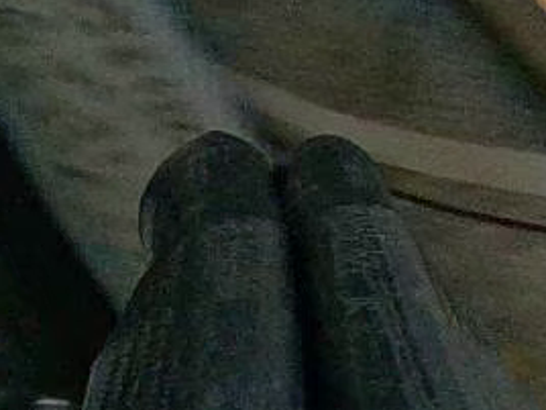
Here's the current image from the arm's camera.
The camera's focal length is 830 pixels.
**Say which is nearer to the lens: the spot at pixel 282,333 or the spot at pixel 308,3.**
the spot at pixel 282,333

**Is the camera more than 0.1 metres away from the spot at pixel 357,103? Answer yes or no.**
Yes.

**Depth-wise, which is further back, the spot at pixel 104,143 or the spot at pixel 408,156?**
Probably the spot at pixel 104,143.

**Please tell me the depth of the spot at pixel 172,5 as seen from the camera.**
Around 0.184 metres.

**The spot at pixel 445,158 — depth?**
It's 0.162 metres away.

